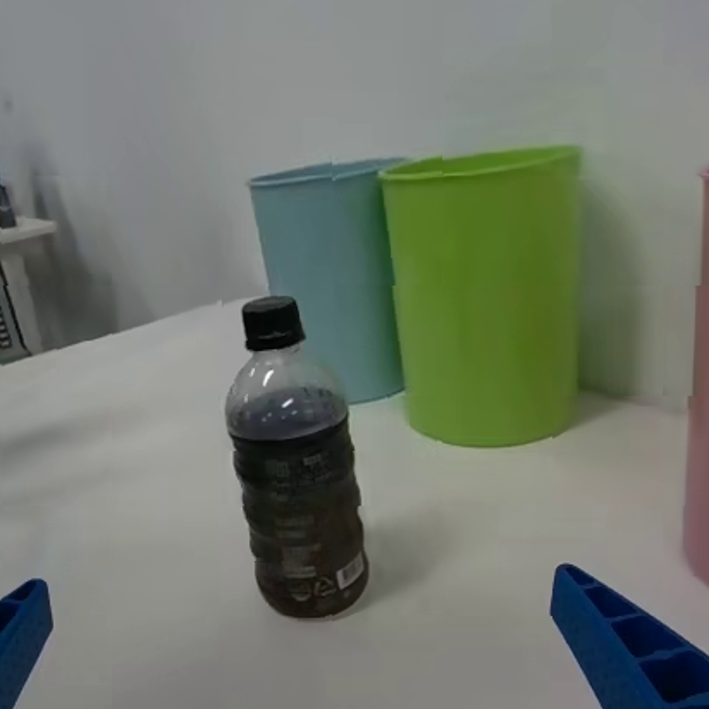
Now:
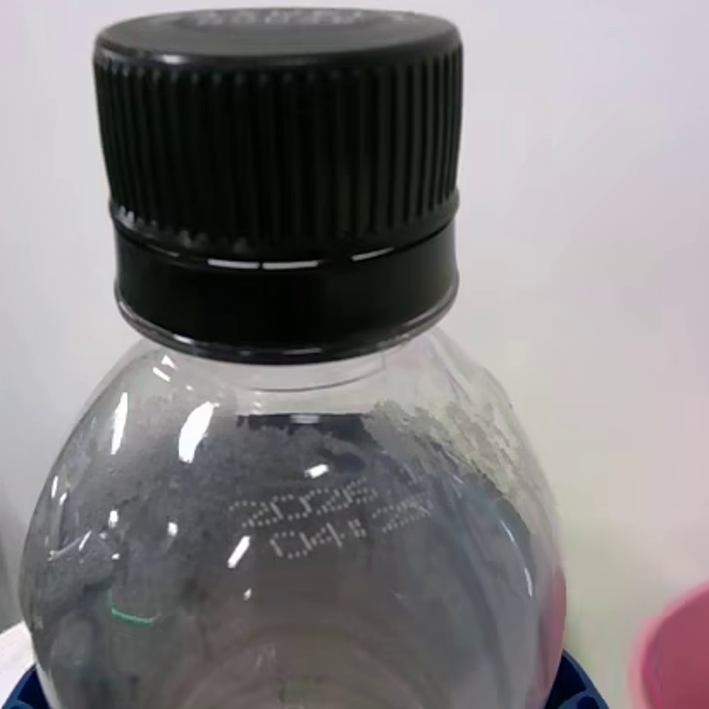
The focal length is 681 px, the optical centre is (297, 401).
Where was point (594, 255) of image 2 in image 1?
out of view
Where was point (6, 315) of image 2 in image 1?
[159, 54]
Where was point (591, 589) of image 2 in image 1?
[673, 248]
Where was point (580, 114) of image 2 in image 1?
out of view
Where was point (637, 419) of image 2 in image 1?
out of view
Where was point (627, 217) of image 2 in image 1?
out of view
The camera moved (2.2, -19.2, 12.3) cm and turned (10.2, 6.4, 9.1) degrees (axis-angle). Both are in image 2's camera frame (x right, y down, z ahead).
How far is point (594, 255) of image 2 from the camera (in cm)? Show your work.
In image 1: out of view, so can't triangulate
Estimated depth ≈ 38.0 cm
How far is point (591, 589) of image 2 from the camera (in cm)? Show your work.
In image 1: (673, 248)
Lens distortion: small
Corrected for the turn = (673, 248) rotated by (-10.2, -6.4, -9.1) degrees = (553, 329)
Shift in y = 329 − 589 = -260 px
Pixels from centre = 329 − 401 = -72 px
Depth = (focal length × move down − pixels from centre × move ahead) ÷ shift = (681 × (-19.2) − (-72) × 12.3) ÷ (-260) = (-13075.2 − (-885.6)) ÷ (-260) = -12189.6 ÷ (-260) = 46.9 cm
